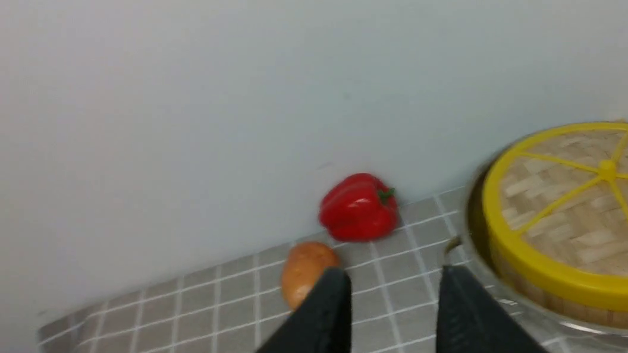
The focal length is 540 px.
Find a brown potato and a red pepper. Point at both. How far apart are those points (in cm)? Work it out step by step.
Brown potato: pixel (313, 257), depth ≈ 55.6 cm
Red pepper: pixel (358, 206), depth ≈ 59.1 cm
Offset across the image ≈ 6.7 cm
Depth offset = 59.1 - 55.6 = 3.5 cm
Distance = sqrt(offset across the image^2 + depth offset^2) = sqrt(6.7^2 + 3.5^2) = 7.6 cm
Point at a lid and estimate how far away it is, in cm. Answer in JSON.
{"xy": [619, 208], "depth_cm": 47.3}
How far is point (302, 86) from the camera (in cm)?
55.0
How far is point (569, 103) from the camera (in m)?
0.65
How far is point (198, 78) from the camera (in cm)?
52.2
